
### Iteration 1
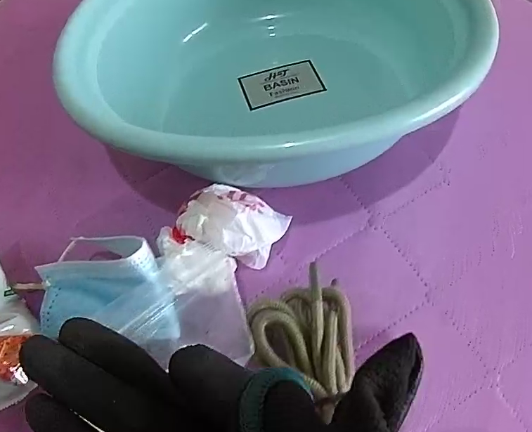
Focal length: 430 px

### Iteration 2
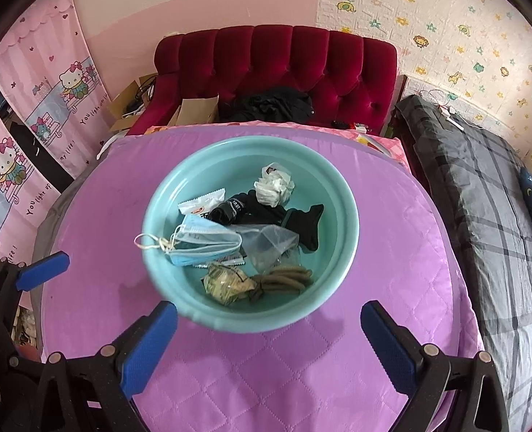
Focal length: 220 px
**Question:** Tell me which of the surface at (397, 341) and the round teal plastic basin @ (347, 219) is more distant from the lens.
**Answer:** The round teal plastic basin @ (347, 219).

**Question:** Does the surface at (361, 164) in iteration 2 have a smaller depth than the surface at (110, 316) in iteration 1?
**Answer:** Nope.

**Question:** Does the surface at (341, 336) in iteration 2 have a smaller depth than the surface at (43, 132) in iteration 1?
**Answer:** Yep.

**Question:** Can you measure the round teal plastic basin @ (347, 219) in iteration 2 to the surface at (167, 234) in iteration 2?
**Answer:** 23.8 cm.

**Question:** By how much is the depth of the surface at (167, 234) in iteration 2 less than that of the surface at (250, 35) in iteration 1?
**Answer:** 6.2 cm.

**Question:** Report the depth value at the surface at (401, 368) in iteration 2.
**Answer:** 6.0 cm.

